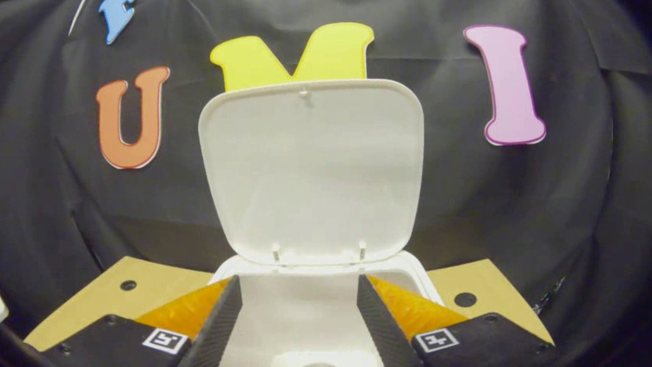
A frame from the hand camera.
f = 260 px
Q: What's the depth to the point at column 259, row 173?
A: approx. 8.5 inches
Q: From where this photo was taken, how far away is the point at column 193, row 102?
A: approx. 19.0 inches
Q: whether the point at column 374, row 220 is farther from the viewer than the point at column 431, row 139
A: no
